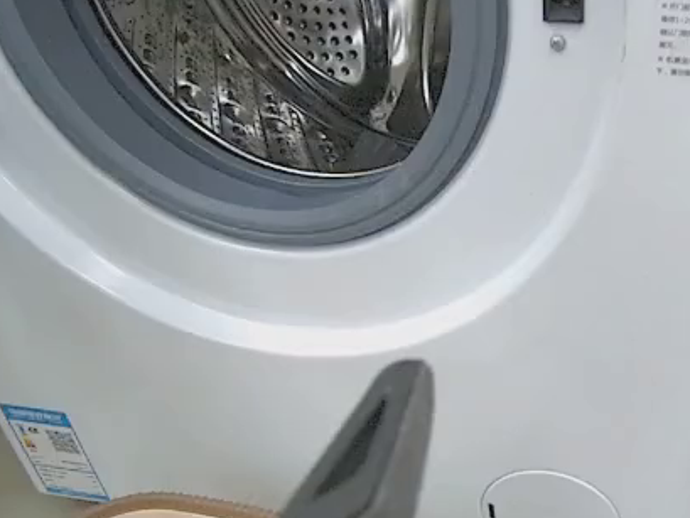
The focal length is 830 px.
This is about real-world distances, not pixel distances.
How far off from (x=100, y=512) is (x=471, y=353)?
0.293 metres

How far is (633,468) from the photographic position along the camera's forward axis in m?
0.571

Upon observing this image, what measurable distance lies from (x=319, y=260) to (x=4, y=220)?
23.4 cm

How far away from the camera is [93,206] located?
26.36 inches

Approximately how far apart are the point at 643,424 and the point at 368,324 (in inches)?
8.29

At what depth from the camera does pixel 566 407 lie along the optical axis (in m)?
0.567

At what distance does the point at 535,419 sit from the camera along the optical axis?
0.583 m

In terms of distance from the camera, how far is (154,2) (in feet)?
2.389

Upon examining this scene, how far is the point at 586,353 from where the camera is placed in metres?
0.536

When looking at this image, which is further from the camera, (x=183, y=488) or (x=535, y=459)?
(x=183, y=488)

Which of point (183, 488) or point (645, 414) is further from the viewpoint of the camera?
point (183, 488)

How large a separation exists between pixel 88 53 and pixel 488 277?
12.78 inches

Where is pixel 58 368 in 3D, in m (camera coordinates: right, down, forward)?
(-0.226, 0.091, 0.757)

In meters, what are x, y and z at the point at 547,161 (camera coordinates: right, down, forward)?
(0.120, -0.061, 0.497)

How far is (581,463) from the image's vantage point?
0.589 metres

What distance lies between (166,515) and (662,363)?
1.236ft

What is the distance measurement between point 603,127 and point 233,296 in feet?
1.028

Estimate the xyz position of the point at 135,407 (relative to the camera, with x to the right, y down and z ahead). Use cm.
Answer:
(-16.6, 12.3, 74.6)

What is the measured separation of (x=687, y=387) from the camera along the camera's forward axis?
0.515m

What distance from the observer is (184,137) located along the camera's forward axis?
0.691 metres
